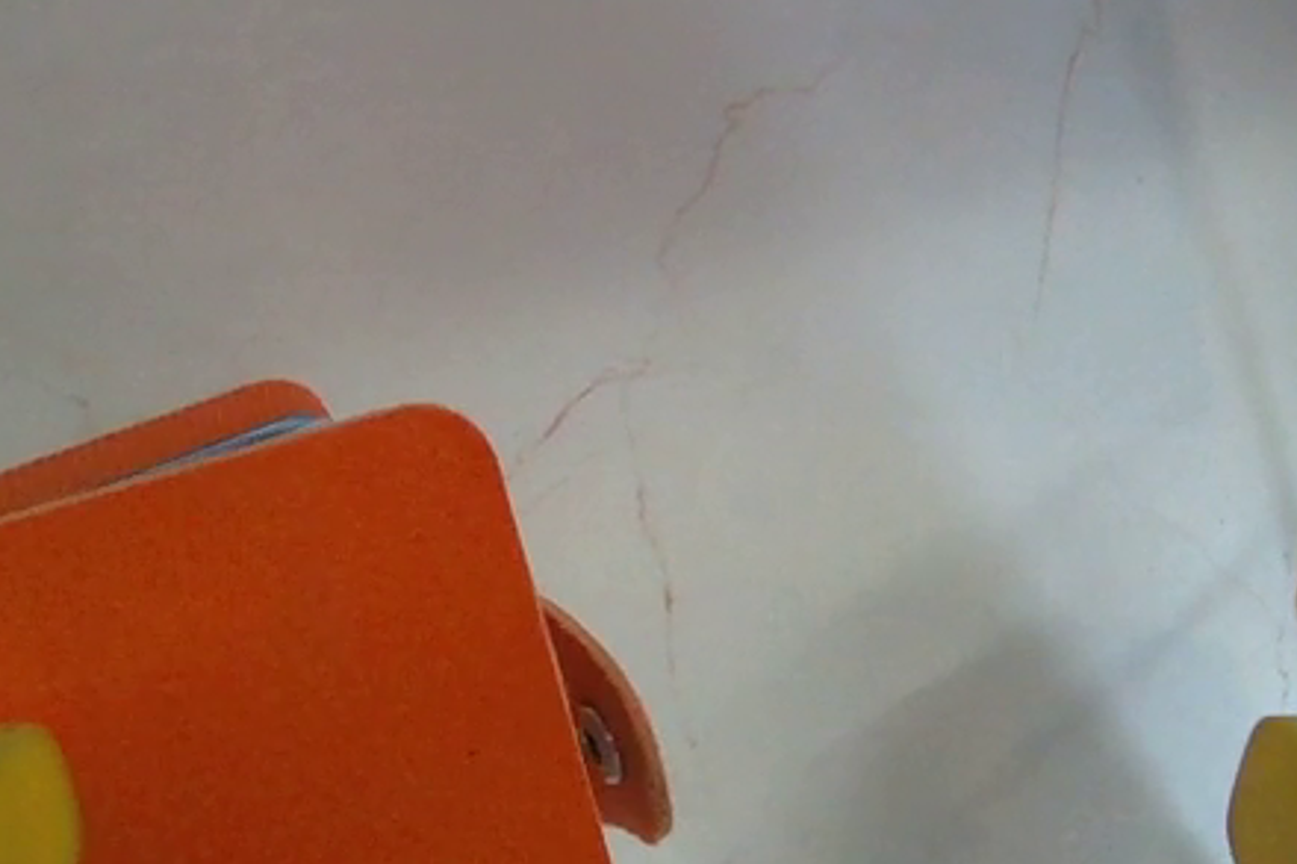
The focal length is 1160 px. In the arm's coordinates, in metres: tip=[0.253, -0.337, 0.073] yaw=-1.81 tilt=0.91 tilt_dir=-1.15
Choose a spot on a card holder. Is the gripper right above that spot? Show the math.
Card holder: at (187, 735)
Where the gripper would land: (505, 737)
Offset right in the image: about -0.024 m
Offset up in the image: about 0.003 m
Image right, in the arm's axes = (cos(yaw), sin(yaw)) = (cos(-1.81), sin(-1.81)) = (-0.237, -0.972)
Image up, in the arm's axes = (-sin(yaw), cos(yaw)) = (0.972, -0.237)
Move = offset right * image right + offset up * image up = -0.024 * (-0.237, -0.972) + 0.003 * (0.972, -0.237) = (0.009, 0.023) m
Goal = tip + move = (0.253, -0.337) + (0.009, 0.023) = (0.262, -0.314) m
Distance to move = sqrt(0.009^2 + 0.023^2) = 0.025 m
Lined up (within 0.02 m)? 0.025 >= 0.02, so no
